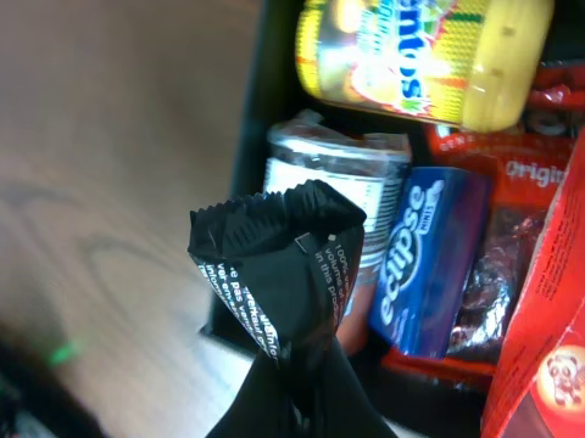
<question>Distance of the spot at x=35, y=33 from camera < 400 mm?</question>
<answer>Yes</answer>
<question>Distance of the spot at x=274, y=163 from camera < 300 mm?</question>
<answer>Yes</answer>
<question>Distance of the spot at x=46, y=404 from camera < 860 mm?</question>
<answer>Yes</answer>
<question>Distance of the spot at x=405, y=303 from camera < 340 mm?</question>
<answer>Yes</answer>
<question>Distance of the spot at x=222, y=344 from camera < 470 mm?</question>
<answer>Yes</answer>
